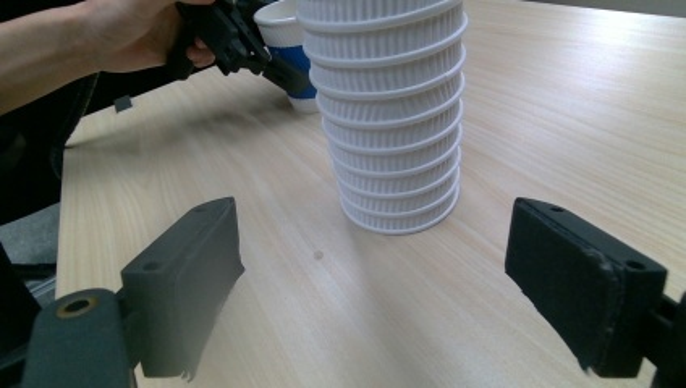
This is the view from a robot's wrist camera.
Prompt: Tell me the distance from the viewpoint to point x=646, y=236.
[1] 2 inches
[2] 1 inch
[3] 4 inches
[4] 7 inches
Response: 4

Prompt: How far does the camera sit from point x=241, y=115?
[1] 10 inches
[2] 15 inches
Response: 2

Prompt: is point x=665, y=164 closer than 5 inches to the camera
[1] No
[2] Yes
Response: 1

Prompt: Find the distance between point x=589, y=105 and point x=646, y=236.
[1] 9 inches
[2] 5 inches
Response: 2

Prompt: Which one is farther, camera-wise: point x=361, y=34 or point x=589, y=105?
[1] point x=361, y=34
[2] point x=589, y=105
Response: 2

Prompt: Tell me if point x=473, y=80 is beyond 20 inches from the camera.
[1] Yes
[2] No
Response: 2

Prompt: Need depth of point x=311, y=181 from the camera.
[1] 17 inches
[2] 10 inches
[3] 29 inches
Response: 2

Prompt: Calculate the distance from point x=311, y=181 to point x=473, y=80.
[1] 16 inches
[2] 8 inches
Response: 2

